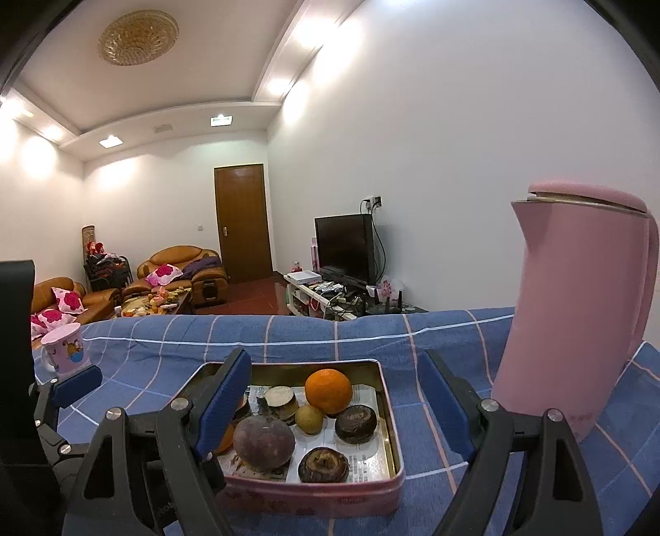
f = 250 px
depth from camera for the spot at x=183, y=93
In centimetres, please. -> 217.5 centimetres.
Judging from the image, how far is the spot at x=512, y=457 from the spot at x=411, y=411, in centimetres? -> 12.0 centimetres.
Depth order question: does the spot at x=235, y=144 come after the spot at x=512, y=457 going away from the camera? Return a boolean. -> True
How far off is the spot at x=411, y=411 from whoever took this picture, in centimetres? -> 22.8 centimetres.
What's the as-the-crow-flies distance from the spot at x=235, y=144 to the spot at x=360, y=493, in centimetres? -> 487.9 centimetres.
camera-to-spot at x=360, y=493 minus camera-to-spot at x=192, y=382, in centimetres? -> -12.0 centimetres.
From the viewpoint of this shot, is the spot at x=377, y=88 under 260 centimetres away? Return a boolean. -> True
